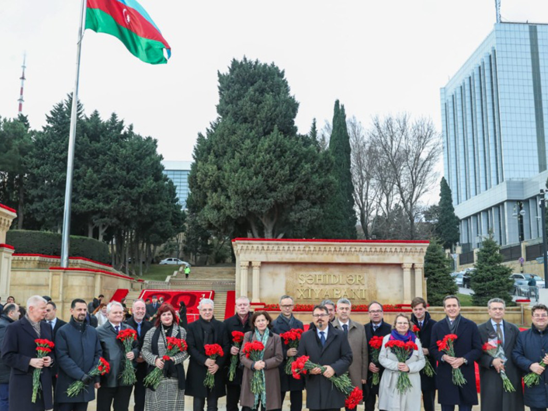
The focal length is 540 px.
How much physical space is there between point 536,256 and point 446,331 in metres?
45.3

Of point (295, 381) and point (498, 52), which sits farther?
point (498, 52)

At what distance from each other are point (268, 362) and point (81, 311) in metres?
2.41

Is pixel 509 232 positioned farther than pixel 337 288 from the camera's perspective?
Yes

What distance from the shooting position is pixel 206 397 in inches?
291

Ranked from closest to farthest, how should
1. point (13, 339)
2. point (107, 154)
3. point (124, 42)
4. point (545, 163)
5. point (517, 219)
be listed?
1. point (13, 339)
2. point (124, 42)
3. point (107, 154)
4. point (517, 219)
5. point (545, 163)

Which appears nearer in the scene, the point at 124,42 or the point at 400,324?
the point at 400,324

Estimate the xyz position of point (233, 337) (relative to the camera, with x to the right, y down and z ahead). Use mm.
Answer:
(-547, 1806, 7319)

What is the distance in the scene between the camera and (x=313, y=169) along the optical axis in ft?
112

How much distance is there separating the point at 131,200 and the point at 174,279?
20.8 ft

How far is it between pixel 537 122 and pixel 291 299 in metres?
80.4

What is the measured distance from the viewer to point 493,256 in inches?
1085

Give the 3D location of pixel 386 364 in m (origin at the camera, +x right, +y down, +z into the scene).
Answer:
(1.41, 2.00, 6.72)

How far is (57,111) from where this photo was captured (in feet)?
125

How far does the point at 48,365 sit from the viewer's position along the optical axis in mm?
6240

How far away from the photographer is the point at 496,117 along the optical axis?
7926 cm

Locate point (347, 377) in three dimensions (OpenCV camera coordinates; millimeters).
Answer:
(931, 2177, 6775)

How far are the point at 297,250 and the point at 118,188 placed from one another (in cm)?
1792

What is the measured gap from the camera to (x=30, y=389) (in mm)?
6239

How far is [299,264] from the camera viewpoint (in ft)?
74.8

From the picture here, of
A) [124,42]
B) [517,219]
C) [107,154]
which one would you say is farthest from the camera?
[517,219]

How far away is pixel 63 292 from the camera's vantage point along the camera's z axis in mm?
22018

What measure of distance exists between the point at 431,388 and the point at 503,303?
5.07 ft
